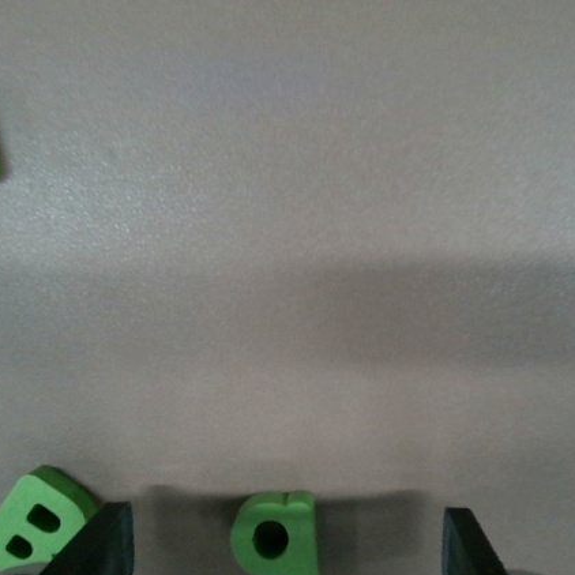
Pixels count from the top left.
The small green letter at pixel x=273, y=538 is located 0.3 in from the end effector's fingertips.
